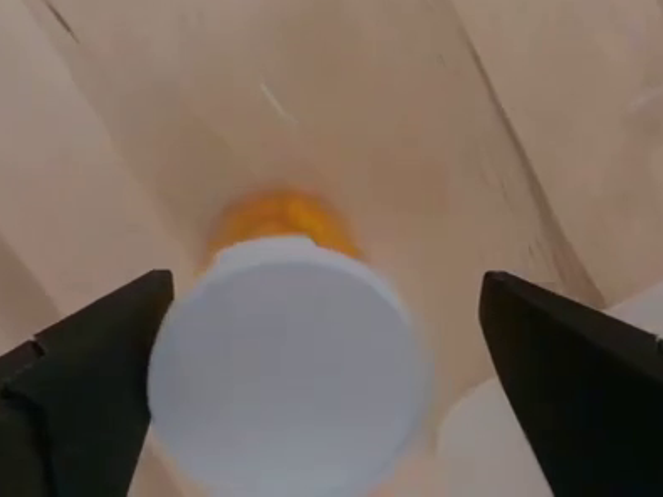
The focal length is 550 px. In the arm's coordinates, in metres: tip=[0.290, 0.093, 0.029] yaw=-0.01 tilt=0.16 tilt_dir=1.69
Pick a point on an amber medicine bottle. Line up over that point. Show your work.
Amber medicine bottle: pixel (287, 371)
Spot straight below the gripper: (337, 291)
Offset right in the image ≈ -0.009 m
Offset up in the image ≈ 0.003 m
Image right, in the arm's axes = (cos(yaw), sin(yaw)) = (cos(-0.01), sin(-0.01)) = (1.000, -0.010)
Image up, in the arm's axes = (-sin(yaw), cos(yaw)) = (0.010, 1.000)
Move = offset right × image right + offset up × image up = -0.009 × (1.000, -0.010) + 0.003 × (0.010, 1.000) = (-0.009, 0.003) m
Goal = tip + move = (0.290, 0.093) + (-0.009, 0.003) = (0.281, 0.096) m
Distance to move = √((-0.009)² + 0.003²) = 0.009 m
Lined up to begin with (within 0.02 m)? 0.009 < 0.02, so yes
